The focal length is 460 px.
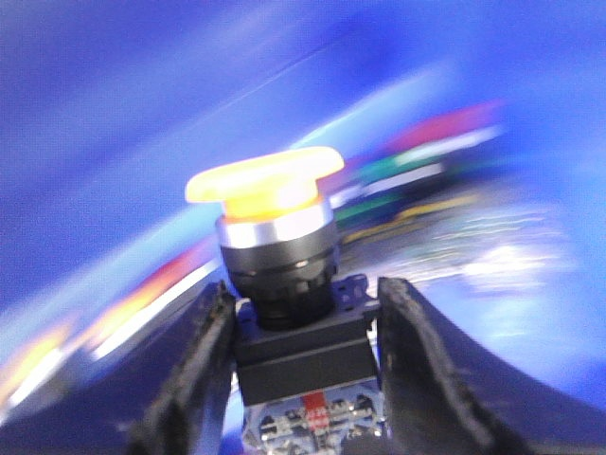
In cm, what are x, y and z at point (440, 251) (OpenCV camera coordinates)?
(7.6, 2.5, 25.7)

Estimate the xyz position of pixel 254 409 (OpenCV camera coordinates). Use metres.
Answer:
(-0.011, 0.044, 0.102)

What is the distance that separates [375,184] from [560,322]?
5.45 inches

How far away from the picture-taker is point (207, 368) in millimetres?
84

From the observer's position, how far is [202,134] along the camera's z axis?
289 millimetres

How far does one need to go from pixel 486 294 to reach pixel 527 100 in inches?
4.46

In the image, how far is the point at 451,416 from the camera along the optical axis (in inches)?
2.70

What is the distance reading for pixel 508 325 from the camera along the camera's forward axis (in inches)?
11.06

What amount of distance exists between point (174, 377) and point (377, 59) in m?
0.264

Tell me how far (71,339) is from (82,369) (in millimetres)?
17

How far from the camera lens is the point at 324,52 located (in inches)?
11.88

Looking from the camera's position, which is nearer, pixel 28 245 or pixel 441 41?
pixel 441 41

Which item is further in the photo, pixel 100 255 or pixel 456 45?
pixel 100 255

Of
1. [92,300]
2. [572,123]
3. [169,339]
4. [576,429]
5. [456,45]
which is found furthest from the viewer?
[92,300]

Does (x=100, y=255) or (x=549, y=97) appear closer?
(x=549, y=97)

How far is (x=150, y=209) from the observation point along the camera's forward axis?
28.2 cm

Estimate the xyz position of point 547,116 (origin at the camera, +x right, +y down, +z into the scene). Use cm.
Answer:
(11.3, -4.2, 21.7)

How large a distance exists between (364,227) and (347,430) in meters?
0.170

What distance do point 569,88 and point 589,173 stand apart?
4.2 cm

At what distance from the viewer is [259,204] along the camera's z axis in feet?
0.321

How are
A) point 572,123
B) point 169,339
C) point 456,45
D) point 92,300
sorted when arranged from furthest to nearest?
1. point 92,300
2. point 456,45
3. point 572,123
4. point 169,339

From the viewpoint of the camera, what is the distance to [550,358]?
281 millimetres

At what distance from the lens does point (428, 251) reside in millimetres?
258
